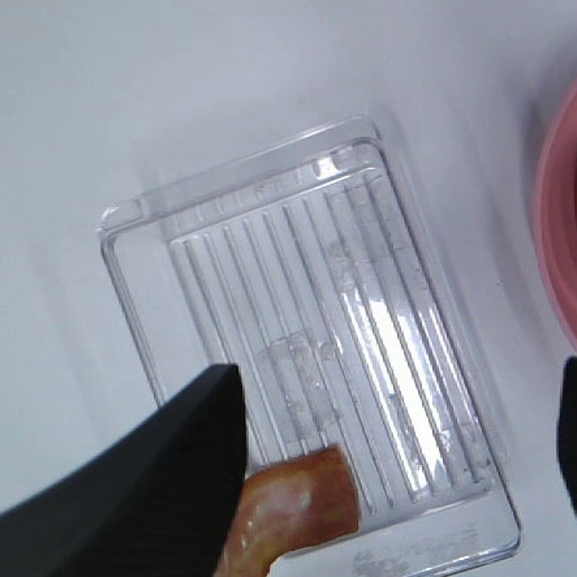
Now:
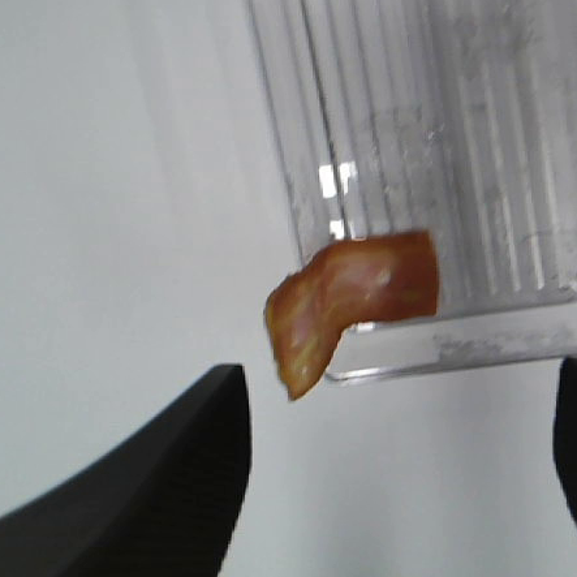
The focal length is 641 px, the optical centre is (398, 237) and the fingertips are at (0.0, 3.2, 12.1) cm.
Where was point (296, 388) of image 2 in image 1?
out of view
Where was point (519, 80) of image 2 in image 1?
[391, 288]
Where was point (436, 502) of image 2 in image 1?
out of view
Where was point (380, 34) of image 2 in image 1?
[262, 270]
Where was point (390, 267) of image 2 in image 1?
[308, 488]
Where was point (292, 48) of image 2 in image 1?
[188, 298]
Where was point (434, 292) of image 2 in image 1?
[353, 507]
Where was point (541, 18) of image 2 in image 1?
[398, 230]
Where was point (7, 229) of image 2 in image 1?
out of view
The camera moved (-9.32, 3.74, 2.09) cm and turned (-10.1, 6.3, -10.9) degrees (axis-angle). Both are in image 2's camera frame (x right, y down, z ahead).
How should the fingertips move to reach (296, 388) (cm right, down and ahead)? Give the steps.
In image 1: out of view, so can't triangulate
Depth by eye ≈ 23.4 cm
Right of the camera = (x - centre x) * depth / focal length = (296 - 398) * 23.4 / 641 = -3.7 cm
Down from the camera = (y - centre y) * depth / focal length = (388 - 237) * 23.4 / 641 = 5.5 cm
Offset = (right, down, depth) - fingertips = (-3.7, 5.5, 23.4) - (0.0, 3.2, 12.1) = (-3.7, 2.3, 11.3) cm
If I closed now, would that point be between the fingertips? no
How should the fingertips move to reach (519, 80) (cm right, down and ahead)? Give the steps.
In image 1: (391, 288)
Lens distortion: small
Without the rotation = (391, 288) rotated by (10.1, -6.3, 10.9) degrees = (321, 166)
Parallax in x = 321 - 519 = -198 px
Pixels from centre = 321 - 398 = -77 px
Depth = (focal length * move right - pixels from centre * move ahead) / parallax = (641 * (-9.32) - (-77) * 2.09) / (-198) = (-5974.12 - (-160.93)) / (-198) = -5813.19 / (-198) = 29.4 cm
Right of the camera = (x - centre x) * depth / focal length = (519 - 398) * 29.4 / 641 = 5.5 cm
Down from the camera = (y - centre y) * depth / focal length = (80 - 237) * 29.4 / 641 = -7.2 cm
Offset = (right, down, depth) - fingertips = (5.5, -7.2, 29.4) - (0.0, 3.2, 12.1) = (5.5, -10.4, 17.3) cm
If I closed now, would that point be between the fingertips? no
